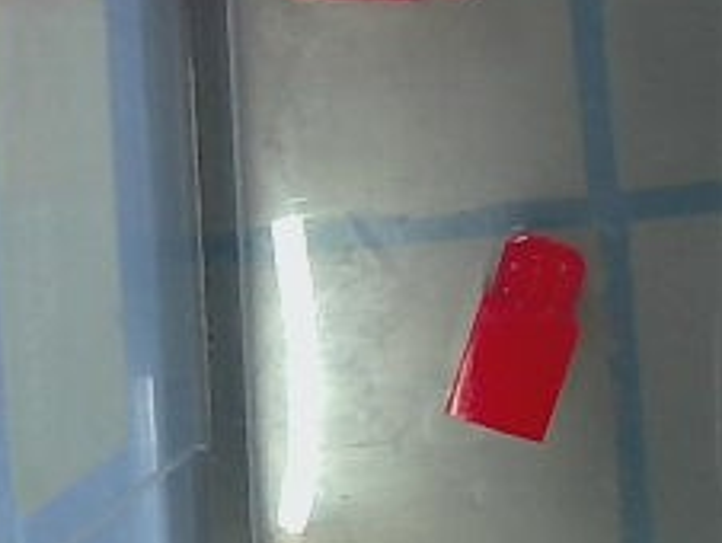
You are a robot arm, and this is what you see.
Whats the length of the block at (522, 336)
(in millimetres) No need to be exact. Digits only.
60

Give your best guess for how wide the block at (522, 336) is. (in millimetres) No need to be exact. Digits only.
32

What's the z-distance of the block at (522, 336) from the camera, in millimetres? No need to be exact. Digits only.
440

